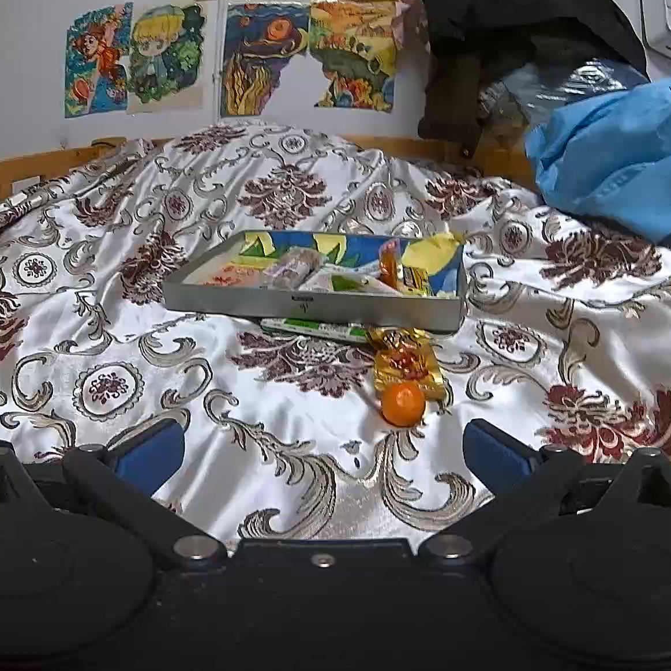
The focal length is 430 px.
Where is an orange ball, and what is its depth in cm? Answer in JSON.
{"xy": [403, 401], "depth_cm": 31.6}
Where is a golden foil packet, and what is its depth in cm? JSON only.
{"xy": [406, 357], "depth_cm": 38.2}
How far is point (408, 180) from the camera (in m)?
0.84
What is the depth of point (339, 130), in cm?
123.4
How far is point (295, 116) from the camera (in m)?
1.21
